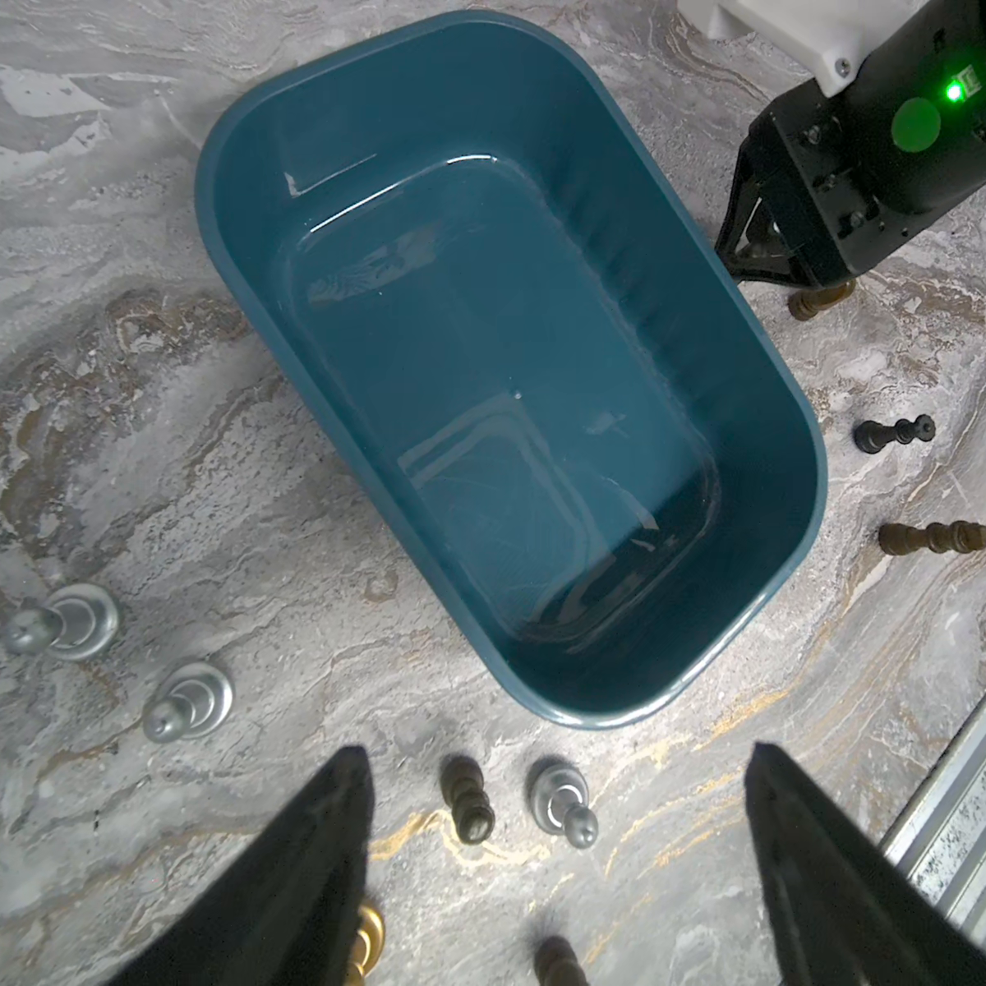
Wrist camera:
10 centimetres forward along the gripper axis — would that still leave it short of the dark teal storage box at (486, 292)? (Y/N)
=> Y
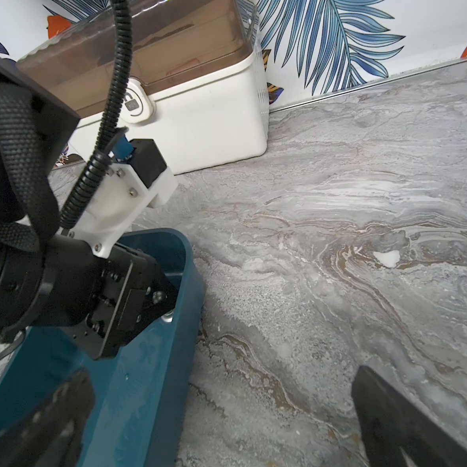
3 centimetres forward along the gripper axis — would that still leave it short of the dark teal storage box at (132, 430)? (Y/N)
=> Y
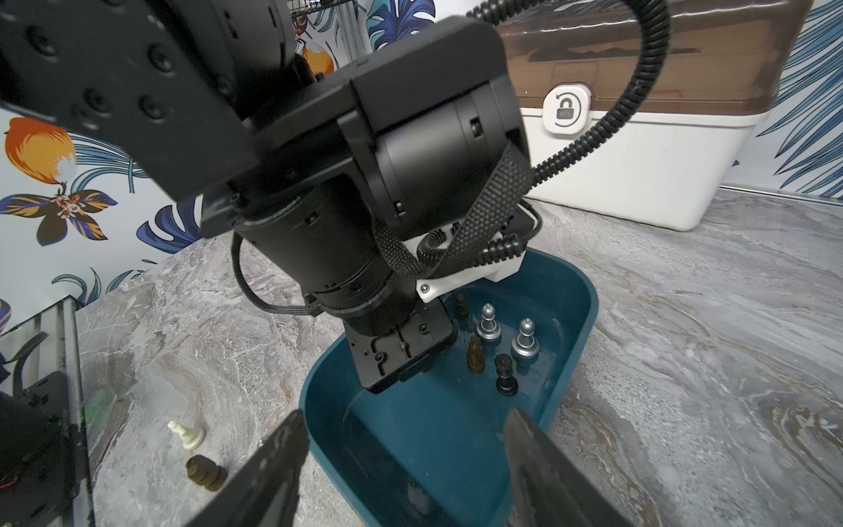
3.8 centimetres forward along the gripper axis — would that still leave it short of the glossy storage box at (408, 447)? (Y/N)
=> Y
